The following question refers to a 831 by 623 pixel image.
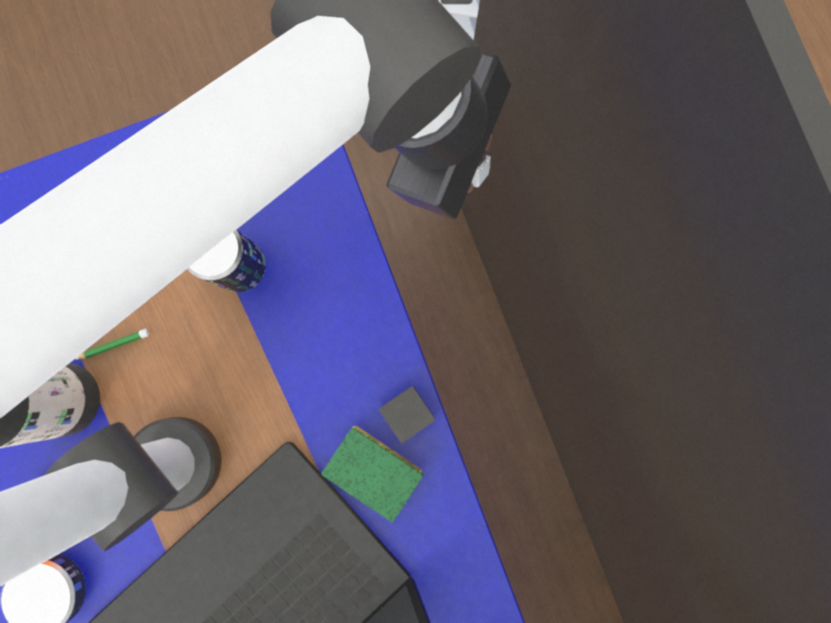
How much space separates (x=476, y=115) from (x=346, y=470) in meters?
0.472

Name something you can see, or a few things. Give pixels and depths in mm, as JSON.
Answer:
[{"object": "sponge", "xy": [372, 473], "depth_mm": 804}]

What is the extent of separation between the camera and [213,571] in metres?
0.820

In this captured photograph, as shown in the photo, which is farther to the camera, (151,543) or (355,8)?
(151,543)

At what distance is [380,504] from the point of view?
31.54 inches

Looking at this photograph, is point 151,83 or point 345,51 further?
point 151,83

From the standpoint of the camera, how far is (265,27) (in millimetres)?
1838

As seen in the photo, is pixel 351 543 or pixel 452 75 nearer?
pixel 452 75

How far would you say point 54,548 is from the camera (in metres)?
0.533

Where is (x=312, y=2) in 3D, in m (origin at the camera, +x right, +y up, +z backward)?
(-0.053, 0.159, -0.361)

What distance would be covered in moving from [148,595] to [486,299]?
1132mm

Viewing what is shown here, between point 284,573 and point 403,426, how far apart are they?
22.5 cm

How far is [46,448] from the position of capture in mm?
846

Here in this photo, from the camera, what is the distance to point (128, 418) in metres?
0.847

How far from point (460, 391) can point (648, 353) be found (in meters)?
0.993

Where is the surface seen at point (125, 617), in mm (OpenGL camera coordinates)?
(-337, -356, -816)

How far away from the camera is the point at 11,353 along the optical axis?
276mm

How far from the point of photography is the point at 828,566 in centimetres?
55.3
